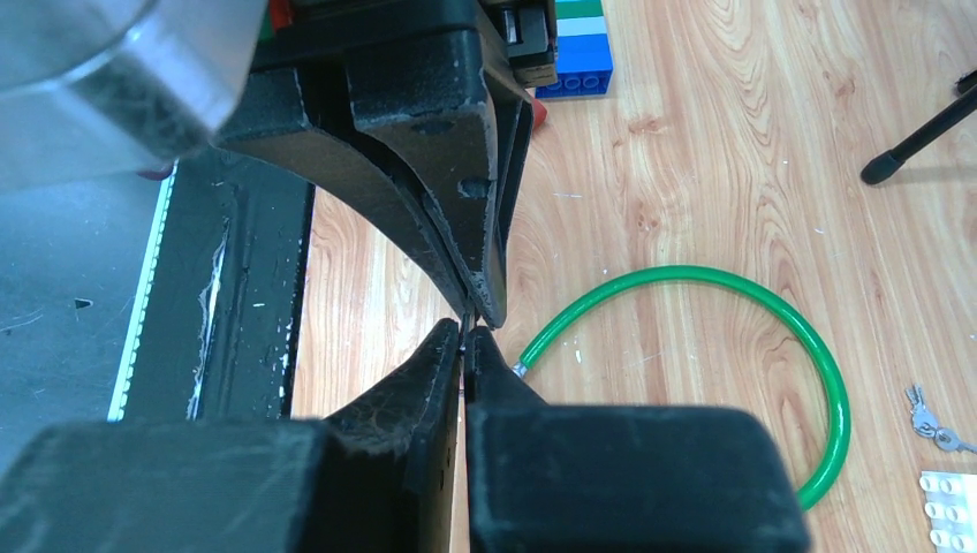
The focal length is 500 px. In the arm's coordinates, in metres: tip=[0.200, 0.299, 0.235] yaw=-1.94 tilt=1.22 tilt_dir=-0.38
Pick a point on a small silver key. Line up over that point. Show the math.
Small silver key: at (924, 419)
Where the gripper would land: (476, 403)
Error right in the image ≈ 0.313 m
Error up in the image ≈ -0.015 m
Image right, in the arm's axes = (cos(yaw), sin(yaw)) = (cos(-1.94), sin(-1.94)) = (-0.361, -0.933)
Image up, in the arm's axes = (-sin(yaw), cos(yaw)) = (0.933, -0.361)
Move = error right * image right + error up * image up = 0.313 * (-0.361, -0.933) + (-0.015) * (0.933, -0.361) = (-0.127, -0.287) m
Target = tip + move = (0.200, 0.299) + (-0.127, -0.287) = (0.073, 0.012) m
Length of the move = sqrt((-0.127)^2 + (-0.287)^2) = 0.314 m
Already lined up (within 0.02 m)? 0.314 >= 0.02, so no
